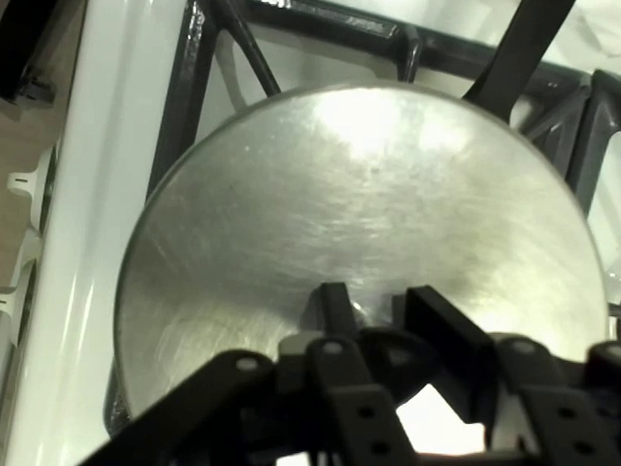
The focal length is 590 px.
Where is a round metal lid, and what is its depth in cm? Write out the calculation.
Pixel: (369, 187)
Edges: (123, 264), (579, 208)
Size in the image = sqrt((579 - 123)^2 + (264 - 208)^2) = 459 px
Actual size ≈ 13.5 cm
Depth = focal length * actual size / size in the image = 590 * 13.5 / 459 = 17.4 cm
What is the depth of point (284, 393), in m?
0.117
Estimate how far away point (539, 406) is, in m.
0.098
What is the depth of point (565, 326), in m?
0.176
